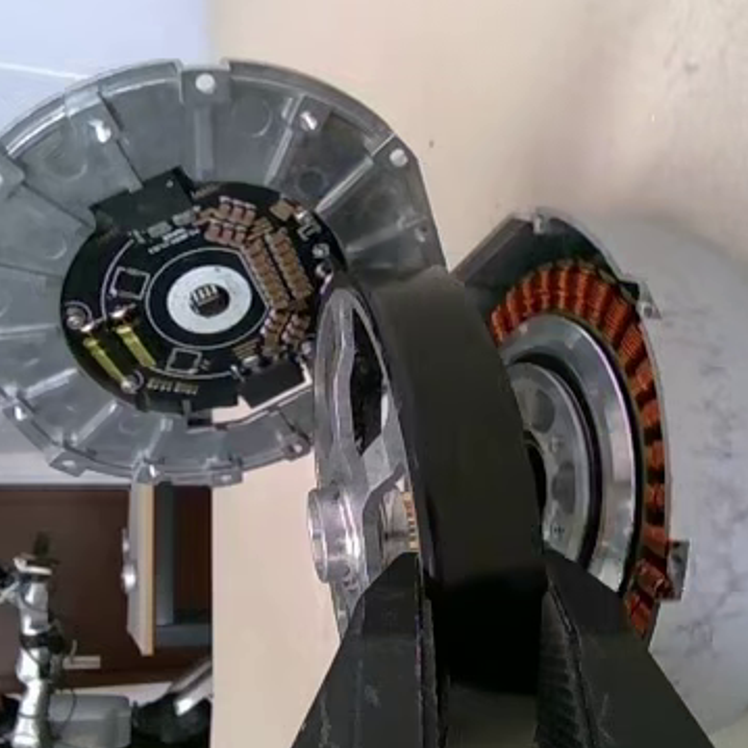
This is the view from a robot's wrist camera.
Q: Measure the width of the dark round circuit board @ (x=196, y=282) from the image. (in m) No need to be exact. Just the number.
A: 0.05
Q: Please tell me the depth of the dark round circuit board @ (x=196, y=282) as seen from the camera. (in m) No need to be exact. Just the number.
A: 0.15
